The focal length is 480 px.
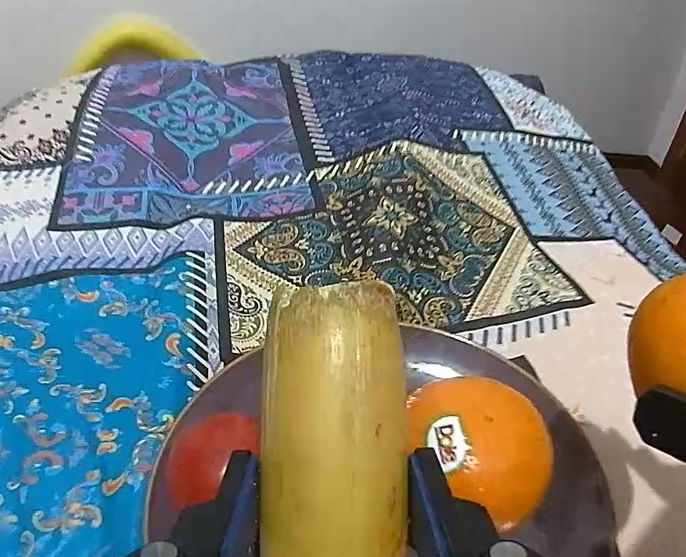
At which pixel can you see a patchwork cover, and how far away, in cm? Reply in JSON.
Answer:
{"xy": [23, 384], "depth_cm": 20.4}

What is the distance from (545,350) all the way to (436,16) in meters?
1.239

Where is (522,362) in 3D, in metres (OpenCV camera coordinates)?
(0.102, 0.046, 0.256)

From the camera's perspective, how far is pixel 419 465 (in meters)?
0.104

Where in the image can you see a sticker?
(447, 445)

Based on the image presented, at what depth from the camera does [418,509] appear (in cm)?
9.4

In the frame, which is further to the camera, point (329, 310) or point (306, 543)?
point (329, 310)

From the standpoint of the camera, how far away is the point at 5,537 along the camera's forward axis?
0.143 metres

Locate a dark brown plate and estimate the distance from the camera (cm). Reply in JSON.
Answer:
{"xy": [586, 455], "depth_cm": 19.1}

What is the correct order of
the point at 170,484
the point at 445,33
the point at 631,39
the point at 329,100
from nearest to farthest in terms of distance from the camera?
the point at 170,484, the point at 329,100, the point at 445,33, the point at 631,39

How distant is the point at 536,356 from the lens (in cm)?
25.9

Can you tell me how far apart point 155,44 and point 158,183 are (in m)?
0.883

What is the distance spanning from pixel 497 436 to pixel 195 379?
0.143 m

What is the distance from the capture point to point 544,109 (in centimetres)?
48.1

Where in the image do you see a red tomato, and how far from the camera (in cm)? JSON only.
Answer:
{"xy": [210, 455], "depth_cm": 15.1}

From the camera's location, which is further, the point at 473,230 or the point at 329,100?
the point at 329,100

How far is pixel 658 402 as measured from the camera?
10.7 centimetres

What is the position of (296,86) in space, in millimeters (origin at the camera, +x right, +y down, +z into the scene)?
(-48, -201, 471)

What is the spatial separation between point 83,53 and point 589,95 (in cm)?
165.5

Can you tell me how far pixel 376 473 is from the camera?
0.324 feet

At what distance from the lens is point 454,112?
17.55 inches
